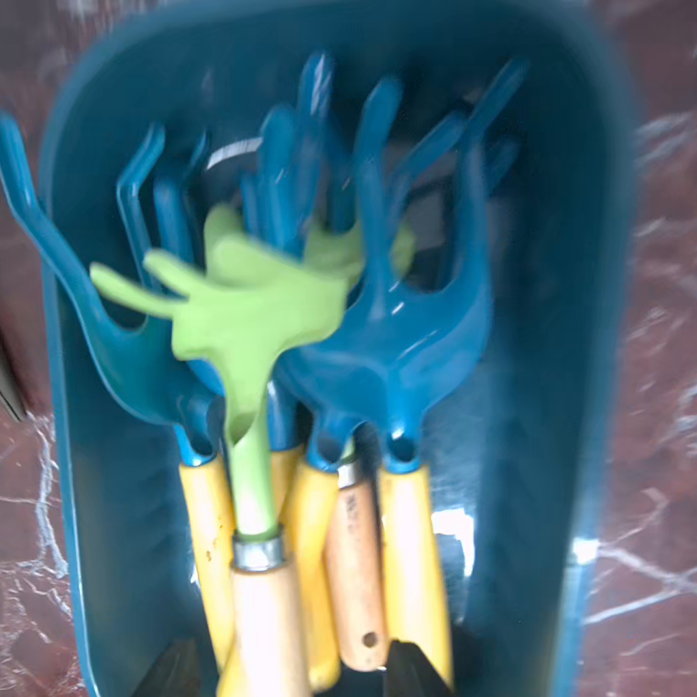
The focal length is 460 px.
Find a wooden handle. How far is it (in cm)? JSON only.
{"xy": [269, 641], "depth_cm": 14.6}
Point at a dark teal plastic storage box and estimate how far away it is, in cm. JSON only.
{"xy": [197, 63], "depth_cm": 13.8}
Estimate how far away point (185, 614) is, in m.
0.229
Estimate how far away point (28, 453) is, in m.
0.246
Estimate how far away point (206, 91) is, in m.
0.150
